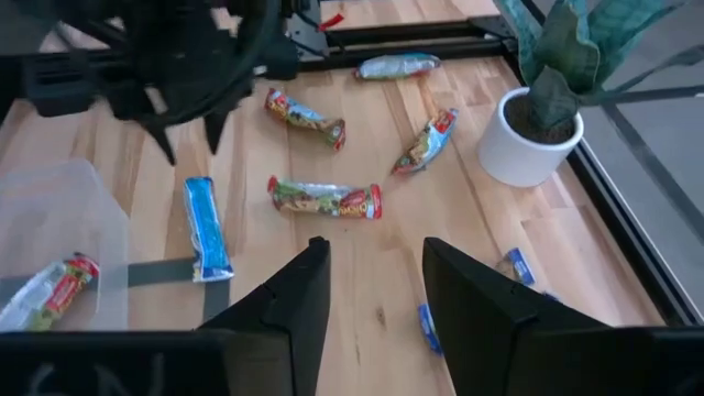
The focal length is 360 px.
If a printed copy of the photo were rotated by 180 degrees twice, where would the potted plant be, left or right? right
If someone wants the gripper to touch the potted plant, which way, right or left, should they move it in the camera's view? right
